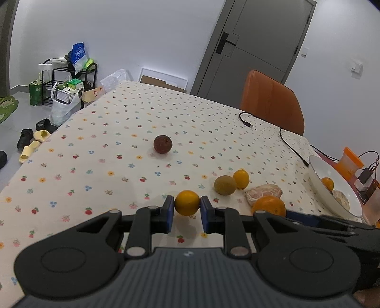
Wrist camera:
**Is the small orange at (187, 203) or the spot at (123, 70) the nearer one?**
The small orange at (187, 203).

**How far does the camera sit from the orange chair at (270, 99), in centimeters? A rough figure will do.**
72cm.

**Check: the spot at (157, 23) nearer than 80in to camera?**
Yes.

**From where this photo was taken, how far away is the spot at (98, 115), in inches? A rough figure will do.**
11in.

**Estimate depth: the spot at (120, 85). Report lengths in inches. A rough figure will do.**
16in.

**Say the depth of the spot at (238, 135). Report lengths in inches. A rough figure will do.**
15in.

